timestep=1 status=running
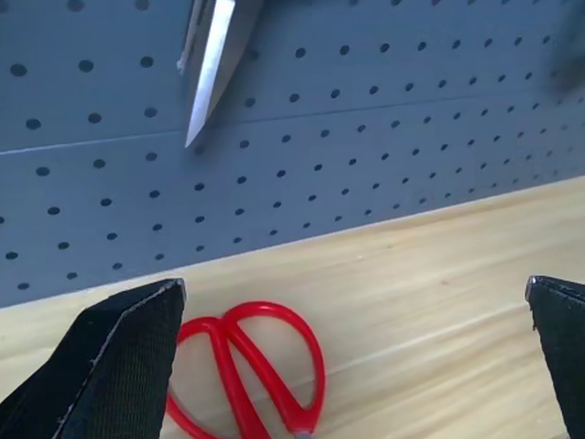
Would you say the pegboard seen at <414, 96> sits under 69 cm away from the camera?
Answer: Yes
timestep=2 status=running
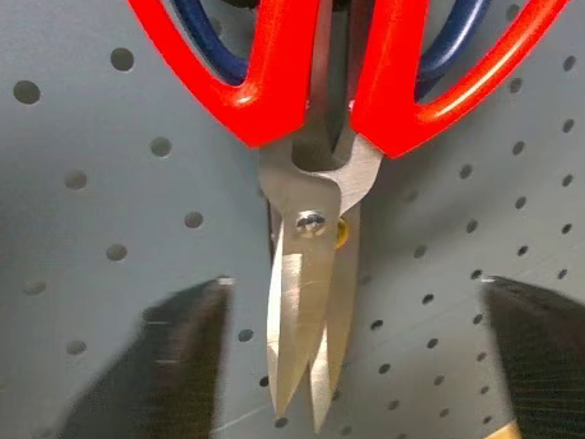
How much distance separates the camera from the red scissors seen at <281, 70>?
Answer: 8.5 cm
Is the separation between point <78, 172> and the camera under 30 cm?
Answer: Yes
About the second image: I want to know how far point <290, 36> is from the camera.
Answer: 8.2 cm
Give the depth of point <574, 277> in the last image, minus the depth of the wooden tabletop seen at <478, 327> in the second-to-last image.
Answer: -8.1 cm
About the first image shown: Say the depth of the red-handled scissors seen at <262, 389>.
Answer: 26.1 cm
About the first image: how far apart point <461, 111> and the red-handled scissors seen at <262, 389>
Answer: 21.4 cm
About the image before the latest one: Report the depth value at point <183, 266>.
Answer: 31.7 cm
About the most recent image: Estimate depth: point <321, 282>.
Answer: 12.7 cm
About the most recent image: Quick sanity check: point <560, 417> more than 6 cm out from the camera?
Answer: Yes
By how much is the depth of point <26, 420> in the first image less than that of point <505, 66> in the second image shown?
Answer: 2.9 cm
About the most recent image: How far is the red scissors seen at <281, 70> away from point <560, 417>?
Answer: 7.0 cm
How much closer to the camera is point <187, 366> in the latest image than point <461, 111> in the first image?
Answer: 25.3 cm
